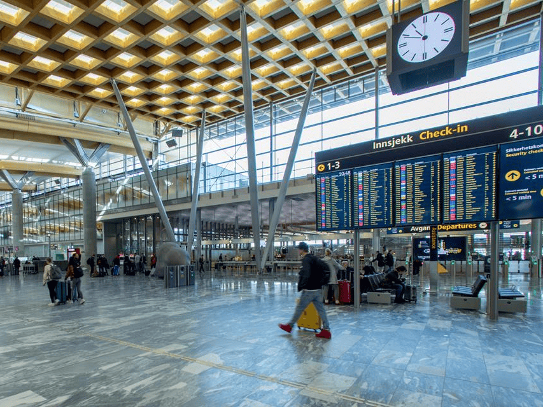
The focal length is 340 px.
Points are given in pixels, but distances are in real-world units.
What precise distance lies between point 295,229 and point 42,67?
33721mm

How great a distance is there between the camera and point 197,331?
264 inches

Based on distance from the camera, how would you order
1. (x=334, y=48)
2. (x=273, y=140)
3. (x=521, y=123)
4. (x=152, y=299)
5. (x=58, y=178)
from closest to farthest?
(x=521, y=123)
(x=152, y=299)
(x=334, y=48)
(x=273, y=140)
(x=58, y=178)

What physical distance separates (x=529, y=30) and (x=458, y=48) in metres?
17.7

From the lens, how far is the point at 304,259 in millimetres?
6175

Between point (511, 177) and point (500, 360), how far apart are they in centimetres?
429

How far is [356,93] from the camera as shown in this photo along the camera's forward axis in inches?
964

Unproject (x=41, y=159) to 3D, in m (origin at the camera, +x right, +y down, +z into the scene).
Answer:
(-28.04, -5.31, 40.66)

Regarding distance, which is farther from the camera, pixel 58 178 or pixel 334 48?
pixel 58 178

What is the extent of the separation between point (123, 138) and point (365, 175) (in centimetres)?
2879

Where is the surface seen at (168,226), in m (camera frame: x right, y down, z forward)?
(-7.66, 1.72, 24.97)

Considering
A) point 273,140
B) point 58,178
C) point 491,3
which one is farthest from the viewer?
point 58,178

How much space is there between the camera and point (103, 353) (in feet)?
17.4

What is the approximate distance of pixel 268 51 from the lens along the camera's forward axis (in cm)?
1983

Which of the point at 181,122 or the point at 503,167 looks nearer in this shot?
the point at 503,167

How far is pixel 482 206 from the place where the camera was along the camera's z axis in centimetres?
776

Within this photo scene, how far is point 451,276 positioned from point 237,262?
14627mm

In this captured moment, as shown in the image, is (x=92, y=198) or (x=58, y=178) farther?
(x=58, y=178)

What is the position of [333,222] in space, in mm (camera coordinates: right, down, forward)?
(1808, 567, 9969)

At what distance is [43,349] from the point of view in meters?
5.54

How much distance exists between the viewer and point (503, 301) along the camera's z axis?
8284mm

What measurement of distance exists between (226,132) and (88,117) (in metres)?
11.6

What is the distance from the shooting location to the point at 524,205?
727 cm
